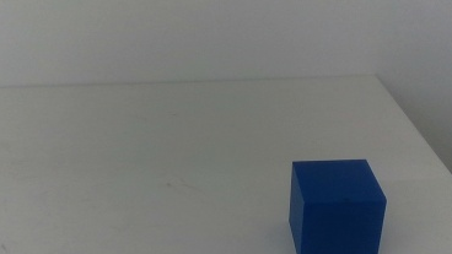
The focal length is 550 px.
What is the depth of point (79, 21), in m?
0.60
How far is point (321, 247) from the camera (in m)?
0.36
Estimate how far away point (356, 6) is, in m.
0.60
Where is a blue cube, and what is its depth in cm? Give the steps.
Position in the image: (339, 201)
Edges: (290, 213), (384, 210)
Size in the image = sqrt((384 - 290)^2 + (213 - 210)^2) = 94 px
True size: about 6.2 cm
Depth = focal length * true size / size in the image = 550 * 6.2 / 94 = 36.3 cm
